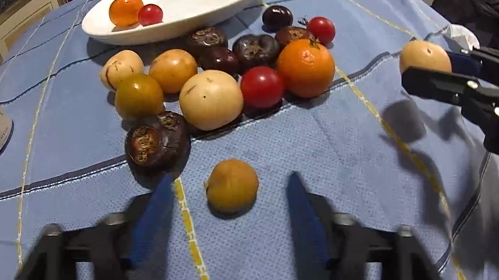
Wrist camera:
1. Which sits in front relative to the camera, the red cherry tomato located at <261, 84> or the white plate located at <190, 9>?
The red cherry tomato is nearer the lens.
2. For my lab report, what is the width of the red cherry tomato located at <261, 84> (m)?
About 0.031 m, judging by the image.
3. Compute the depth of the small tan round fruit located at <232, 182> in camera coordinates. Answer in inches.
Roughly 4.3 in.
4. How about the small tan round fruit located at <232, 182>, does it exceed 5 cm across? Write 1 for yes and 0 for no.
0
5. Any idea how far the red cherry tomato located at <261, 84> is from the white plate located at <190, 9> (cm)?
Somewhere around 18.6 cm.
